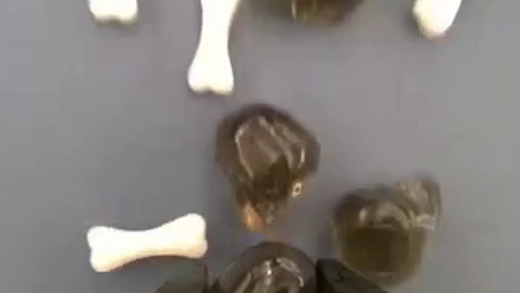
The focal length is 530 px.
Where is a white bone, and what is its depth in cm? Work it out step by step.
Position in the image: (175, 240)
Endpoints: (91, 250), (205, 235)
Size in the image = √((205 - 91)² + (250 - 235)²) = 115 px
Actual size ≈ 2.4 cm
Distance from the camera = focal length × actual size / size in the image = 530 × 2.4 / 115 = 11.1 cm
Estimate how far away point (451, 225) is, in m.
0.12
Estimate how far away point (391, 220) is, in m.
0.10
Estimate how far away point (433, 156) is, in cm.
11.7
